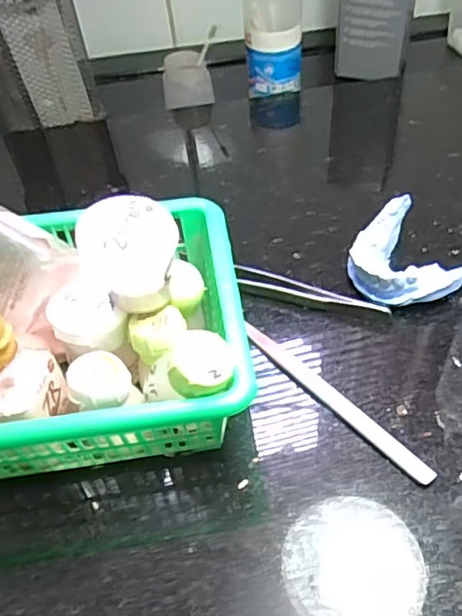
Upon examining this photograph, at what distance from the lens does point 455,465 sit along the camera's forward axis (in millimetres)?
248

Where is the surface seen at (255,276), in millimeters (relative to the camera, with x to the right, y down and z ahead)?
(16, -15, 344)

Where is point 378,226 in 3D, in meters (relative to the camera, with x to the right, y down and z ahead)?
(0.091, -0.046, 0.355)

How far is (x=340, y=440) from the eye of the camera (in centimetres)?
26.4

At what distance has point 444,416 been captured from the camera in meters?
0.27

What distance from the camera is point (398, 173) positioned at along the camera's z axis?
0.60 meters

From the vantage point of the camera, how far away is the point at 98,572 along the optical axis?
228 mm

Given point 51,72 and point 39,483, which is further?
point 51,72

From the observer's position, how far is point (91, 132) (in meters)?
0.52

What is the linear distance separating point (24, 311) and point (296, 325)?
0.14 m

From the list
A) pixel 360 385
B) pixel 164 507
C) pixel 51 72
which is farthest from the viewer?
pixel 51 72

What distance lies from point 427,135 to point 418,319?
0.33m

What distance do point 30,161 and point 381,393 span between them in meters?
0.36

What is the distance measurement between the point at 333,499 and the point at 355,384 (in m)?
0.07

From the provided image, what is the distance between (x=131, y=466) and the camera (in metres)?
0.27

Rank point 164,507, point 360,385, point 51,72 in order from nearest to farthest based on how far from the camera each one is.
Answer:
point 164,507 → point 360,385 → point 51,72

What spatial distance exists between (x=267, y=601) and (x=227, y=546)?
3.1 cm

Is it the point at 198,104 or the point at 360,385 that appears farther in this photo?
the point at 198,104

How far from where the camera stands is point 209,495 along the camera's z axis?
251 millimetres

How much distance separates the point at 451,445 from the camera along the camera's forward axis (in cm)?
25.6

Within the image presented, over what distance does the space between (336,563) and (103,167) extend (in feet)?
1.34

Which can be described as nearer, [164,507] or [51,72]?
[164,507]

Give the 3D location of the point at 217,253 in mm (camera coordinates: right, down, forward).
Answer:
(-4, -22, 279)
